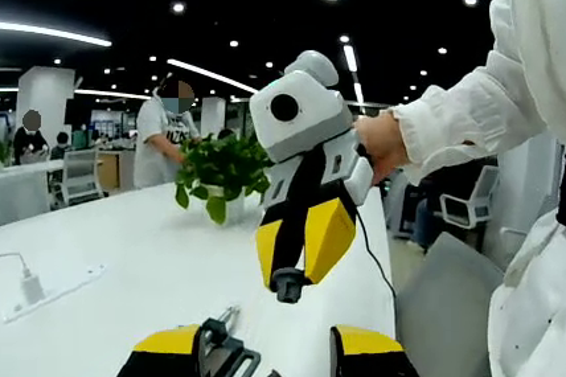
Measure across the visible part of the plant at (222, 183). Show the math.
Physical size ≈ 27.1 cm
Opposite edges: (216, 220), (230, 136)
Size in the image = √((230 − 216)² + (220 − 136)²) = 85 px
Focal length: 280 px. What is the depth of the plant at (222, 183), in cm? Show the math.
Depth = focal length × physical size / size in the image = 280 × 27.1 / 85 = 89.3 cm
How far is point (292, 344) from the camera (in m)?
0.38
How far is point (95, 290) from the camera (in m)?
0.46
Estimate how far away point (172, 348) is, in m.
0.08
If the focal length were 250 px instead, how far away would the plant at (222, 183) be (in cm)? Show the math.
Depth = focal length × physical size / size in the image = 250 × 27.1 / 85 = 79.7 cm
